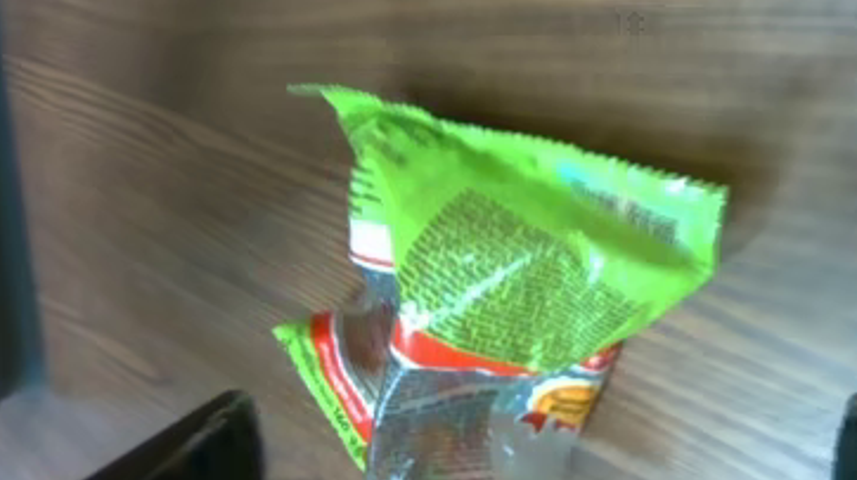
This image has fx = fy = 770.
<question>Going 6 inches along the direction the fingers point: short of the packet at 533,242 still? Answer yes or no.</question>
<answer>no</answer>
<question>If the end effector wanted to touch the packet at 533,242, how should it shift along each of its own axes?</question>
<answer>left by 0.1 inches, down by 1.2 inches and forward by 3.9 inches</answer>
